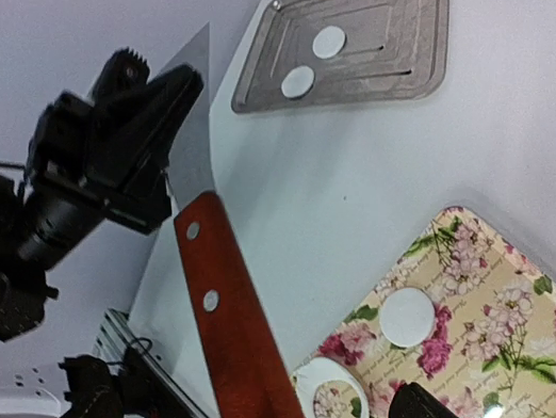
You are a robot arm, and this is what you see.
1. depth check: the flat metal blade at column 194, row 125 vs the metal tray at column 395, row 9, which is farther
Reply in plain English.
The more distant is the metal tray.
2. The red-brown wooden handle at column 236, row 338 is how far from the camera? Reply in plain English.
Looks like 10.8cm.
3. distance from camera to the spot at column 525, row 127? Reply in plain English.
Approximately 29.6cm.
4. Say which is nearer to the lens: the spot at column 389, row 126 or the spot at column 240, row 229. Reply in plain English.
The spot at column 389, row 126, it seems.
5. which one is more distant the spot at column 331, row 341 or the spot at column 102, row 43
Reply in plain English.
The spot at column 102, row 43, I'd say.
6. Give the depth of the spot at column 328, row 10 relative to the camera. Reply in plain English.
Looks like 52.4cm.
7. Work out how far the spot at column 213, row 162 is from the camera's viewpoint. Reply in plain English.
The depth is 59.1cm.
